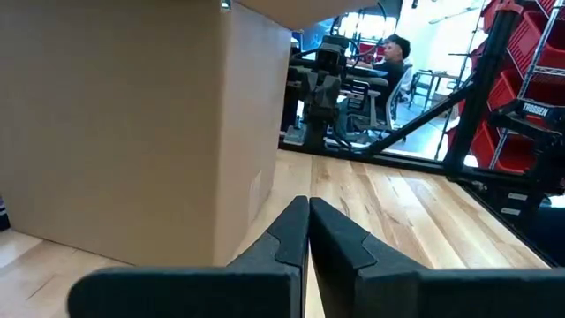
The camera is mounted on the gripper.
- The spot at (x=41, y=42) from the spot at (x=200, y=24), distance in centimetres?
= 13.8
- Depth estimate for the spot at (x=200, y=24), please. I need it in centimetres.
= 19.0
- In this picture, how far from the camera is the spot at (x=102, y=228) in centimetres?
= 28.5
